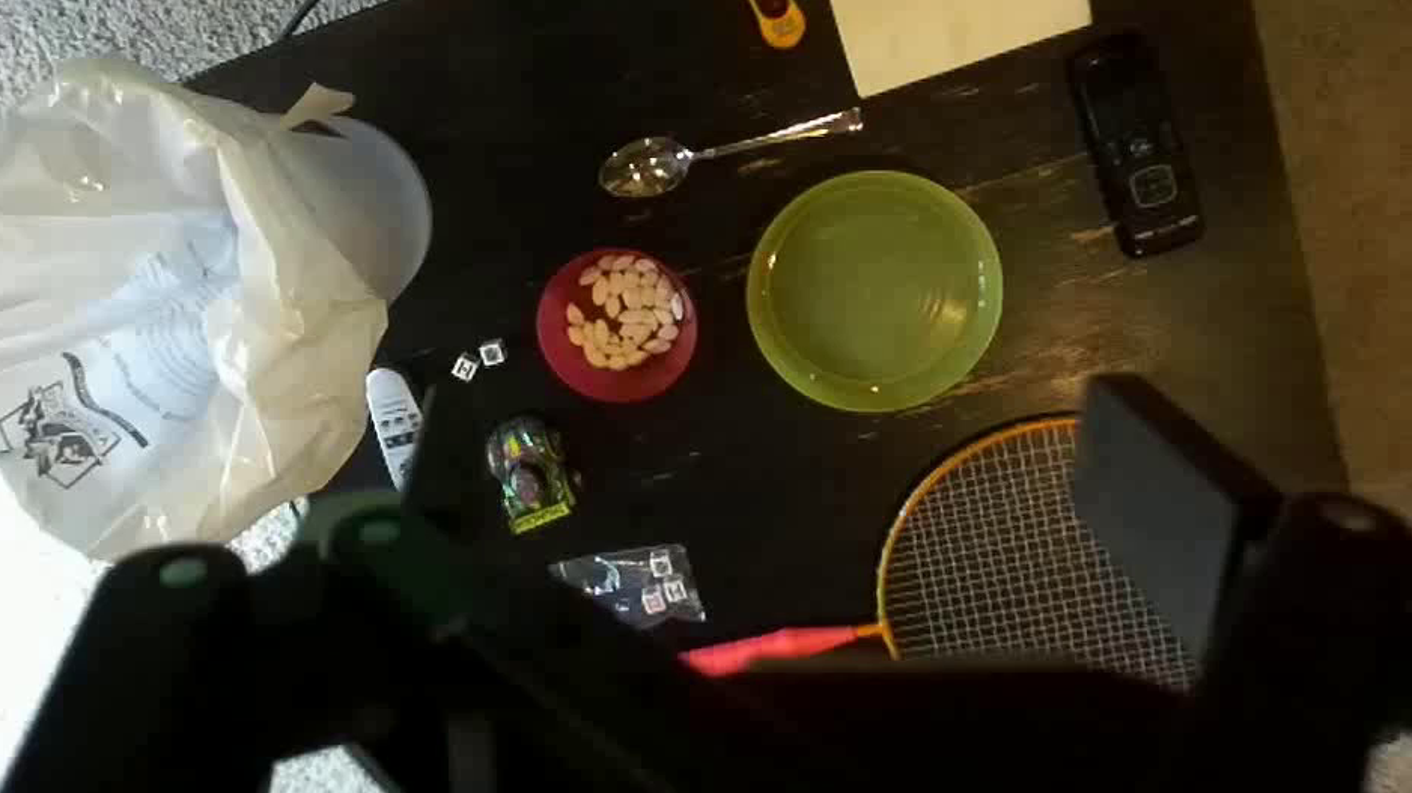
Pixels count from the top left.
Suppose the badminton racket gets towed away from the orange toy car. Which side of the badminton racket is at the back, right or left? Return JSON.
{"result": "left"}
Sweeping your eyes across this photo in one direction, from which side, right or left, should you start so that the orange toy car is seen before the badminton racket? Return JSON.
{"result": "left"}
